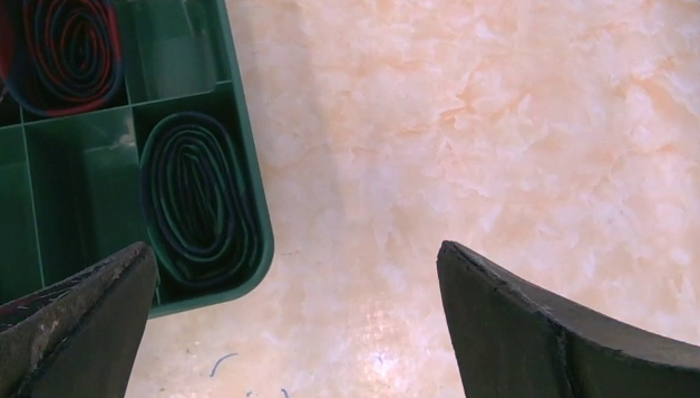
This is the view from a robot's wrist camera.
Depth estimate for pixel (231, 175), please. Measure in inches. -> about 10.7 inches
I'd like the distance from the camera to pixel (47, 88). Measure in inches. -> about 10.4 inches
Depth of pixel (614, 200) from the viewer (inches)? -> about 15.3 inches
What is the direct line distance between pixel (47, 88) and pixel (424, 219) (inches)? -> about 10.3 inches
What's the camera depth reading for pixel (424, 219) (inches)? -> about 14.1 inches
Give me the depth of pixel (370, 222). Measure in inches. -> about 13.8 inches
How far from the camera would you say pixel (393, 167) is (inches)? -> about 14.2 inches
